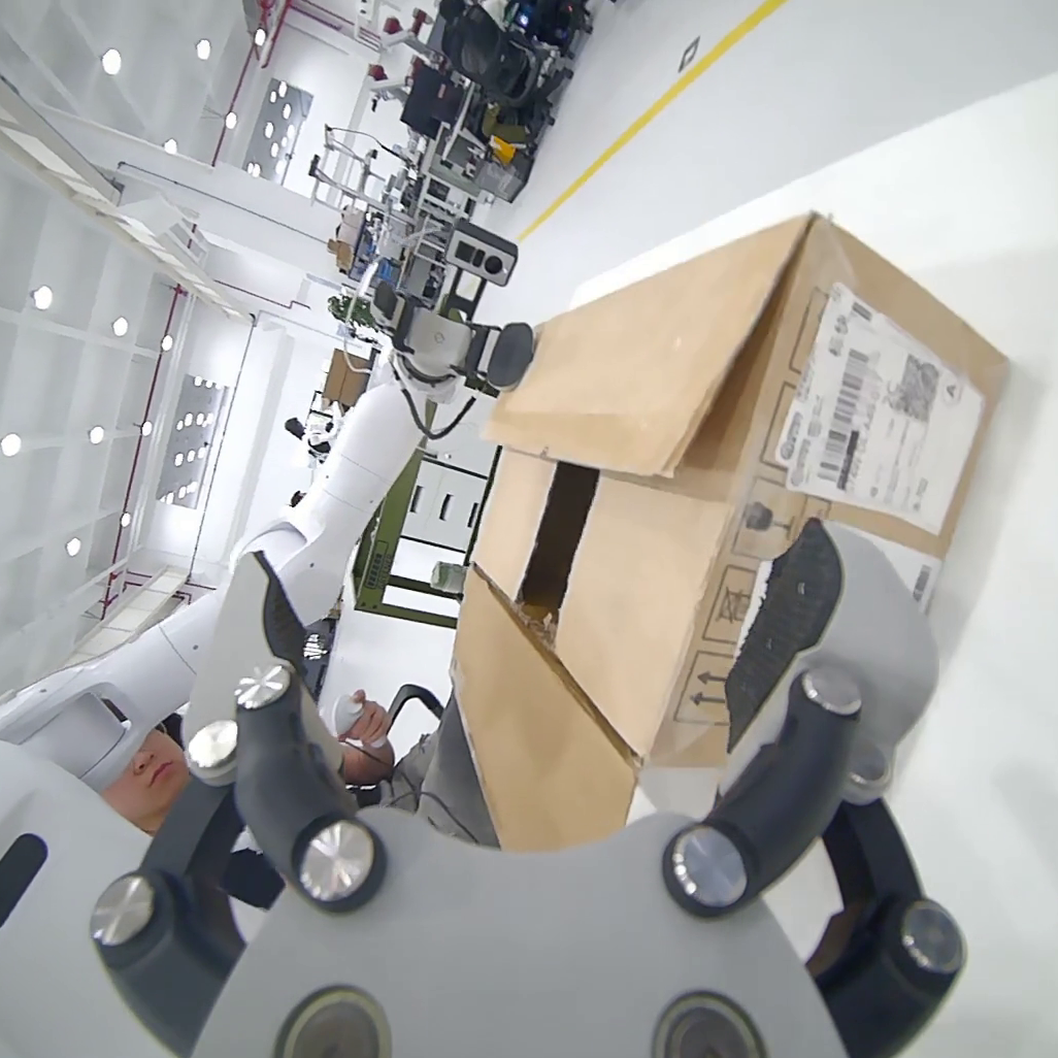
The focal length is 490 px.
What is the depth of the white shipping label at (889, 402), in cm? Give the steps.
Real size ≈ 8.0 cm
Edge pixels: (853, 507), (912, 337)
Size in the image = √((912 − 853)² + (507 − 337)²) = 180 px
Depth = focal length × real size / size in the image = 490 × 8.0 / 180 = 21.8 cm
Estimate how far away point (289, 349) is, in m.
6.105
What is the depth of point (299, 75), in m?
5.417
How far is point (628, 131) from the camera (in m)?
2.409
